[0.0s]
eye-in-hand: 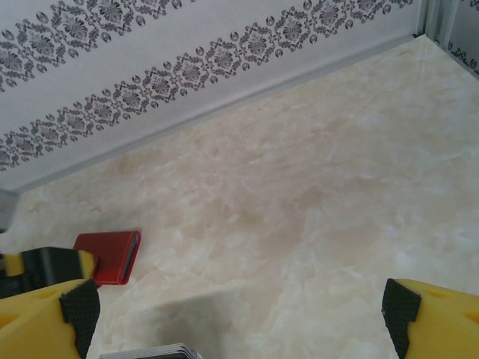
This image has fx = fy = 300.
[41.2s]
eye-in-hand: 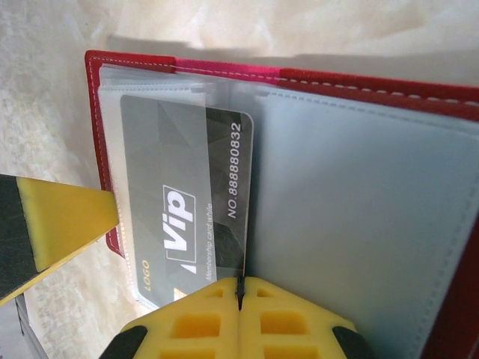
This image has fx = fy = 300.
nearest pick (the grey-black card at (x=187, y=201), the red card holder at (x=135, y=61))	grey-black card
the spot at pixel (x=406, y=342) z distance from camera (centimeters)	6
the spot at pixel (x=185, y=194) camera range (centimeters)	9
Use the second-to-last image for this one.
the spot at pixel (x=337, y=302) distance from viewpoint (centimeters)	29
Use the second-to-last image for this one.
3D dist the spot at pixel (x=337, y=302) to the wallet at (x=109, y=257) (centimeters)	30
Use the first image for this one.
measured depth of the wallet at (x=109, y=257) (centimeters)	40
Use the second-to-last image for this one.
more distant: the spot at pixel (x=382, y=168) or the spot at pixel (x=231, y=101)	spot at pixel (x=231, y=101)
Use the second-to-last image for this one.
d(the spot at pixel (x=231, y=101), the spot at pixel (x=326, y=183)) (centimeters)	26
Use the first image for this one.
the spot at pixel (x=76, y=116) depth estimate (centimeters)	53
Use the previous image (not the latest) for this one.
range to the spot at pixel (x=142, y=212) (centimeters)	46
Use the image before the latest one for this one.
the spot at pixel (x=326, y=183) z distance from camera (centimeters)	37
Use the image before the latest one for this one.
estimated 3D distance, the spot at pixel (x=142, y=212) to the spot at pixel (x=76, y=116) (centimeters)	23
